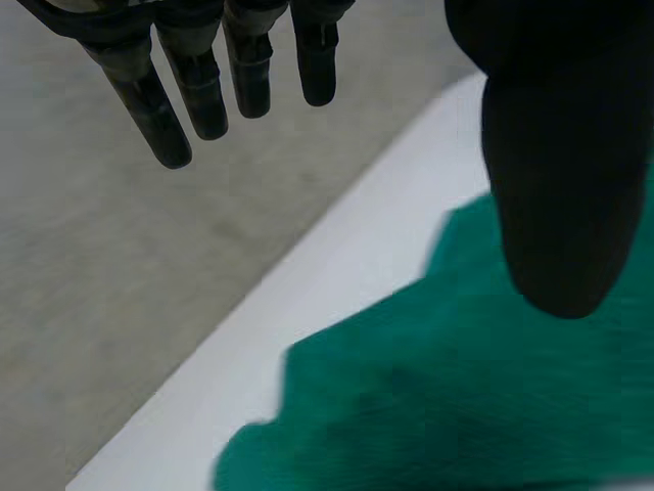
distance between the spot at [398, 216] and the spot at [11, 359] (mm):
539
camera depth of the spot at [26, 328] (mm):
522
Euclidean distance the spot at [214, 317] to the spot at [457, 97] (mm):
709
